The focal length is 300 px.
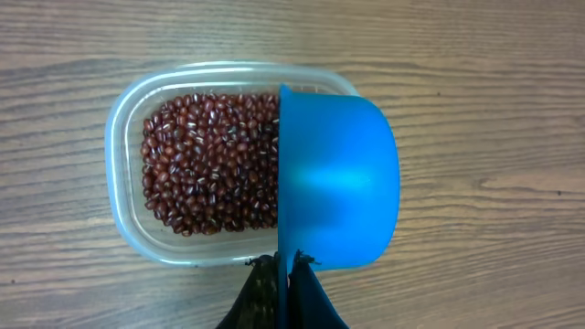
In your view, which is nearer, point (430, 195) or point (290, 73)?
point (290, 73)

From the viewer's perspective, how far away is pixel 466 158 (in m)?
0.302

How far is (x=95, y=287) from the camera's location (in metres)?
0.225

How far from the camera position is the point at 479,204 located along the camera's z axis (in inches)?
12.14

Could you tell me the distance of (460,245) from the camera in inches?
12.00

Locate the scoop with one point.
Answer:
(338, 184)

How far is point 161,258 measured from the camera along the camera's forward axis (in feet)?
0.543

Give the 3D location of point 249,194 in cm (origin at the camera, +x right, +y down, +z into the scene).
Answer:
(-2.8, 2.1, 20.5)

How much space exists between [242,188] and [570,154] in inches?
14.91

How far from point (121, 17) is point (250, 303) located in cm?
24.1

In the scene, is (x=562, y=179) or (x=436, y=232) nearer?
(x=436, y=232)

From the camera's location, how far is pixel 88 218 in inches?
8.71

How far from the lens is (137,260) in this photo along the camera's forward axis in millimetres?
231

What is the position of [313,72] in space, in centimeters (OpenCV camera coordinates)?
(1.4, -5.6, 18.5)

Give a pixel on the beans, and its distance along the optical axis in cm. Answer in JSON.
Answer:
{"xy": [211, 164], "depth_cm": 19.8}

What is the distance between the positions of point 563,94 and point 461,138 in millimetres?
146

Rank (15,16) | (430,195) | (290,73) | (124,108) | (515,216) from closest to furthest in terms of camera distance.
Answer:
1. (124,108)
2. (290,73)
3. (15,16)
4. (430,195)
5. (515,216)

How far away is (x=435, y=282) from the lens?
300mm

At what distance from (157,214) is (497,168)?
0.330 m
